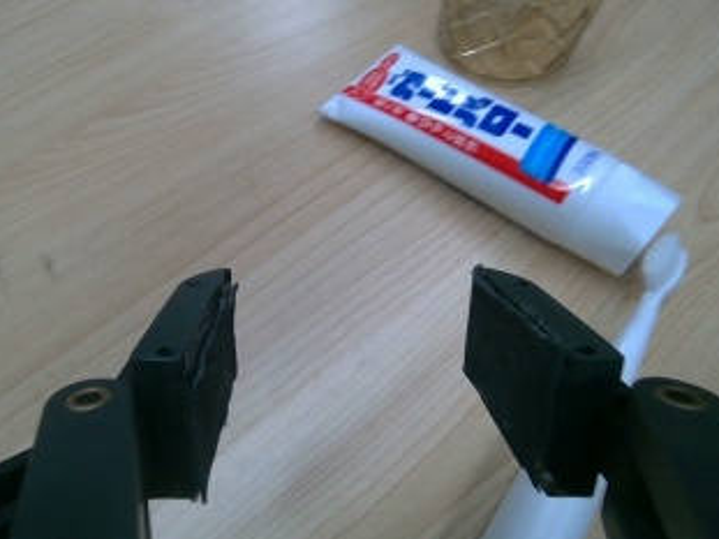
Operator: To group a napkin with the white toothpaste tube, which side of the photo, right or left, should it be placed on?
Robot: right
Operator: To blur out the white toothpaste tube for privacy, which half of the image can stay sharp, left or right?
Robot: left
